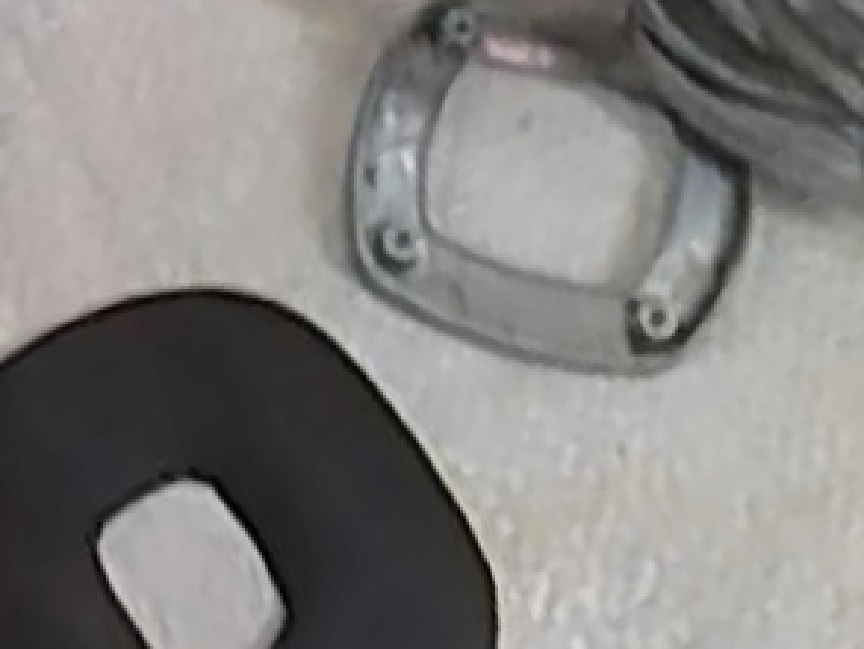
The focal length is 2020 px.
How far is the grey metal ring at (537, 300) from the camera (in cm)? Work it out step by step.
Edges: (354, 122), (731, 275)
Actual size ≈ 6.4 cm
Size in pixels = √((731 − 354)² + (275 − 122)²) = 407 px
Depth = focal length × actual size ÷ size in pixels = 2020 × 6.4 ÷ 407 = 31.8 cm
